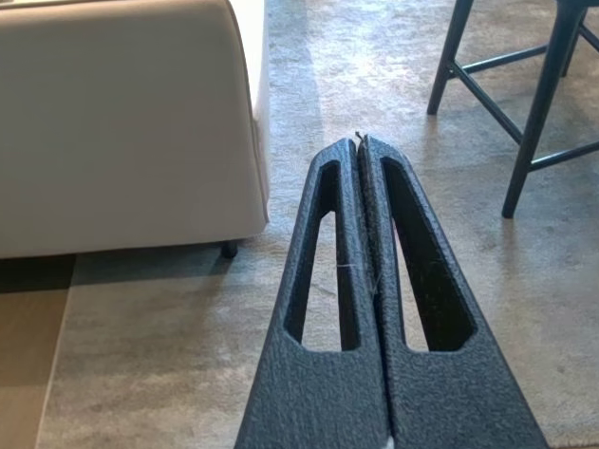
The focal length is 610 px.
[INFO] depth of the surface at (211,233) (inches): 45.6
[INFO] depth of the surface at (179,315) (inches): 49.0
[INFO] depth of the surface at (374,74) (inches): 65.4
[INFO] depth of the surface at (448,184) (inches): 55.6
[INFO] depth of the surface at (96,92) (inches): 34.4
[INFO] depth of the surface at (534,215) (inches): 52.8
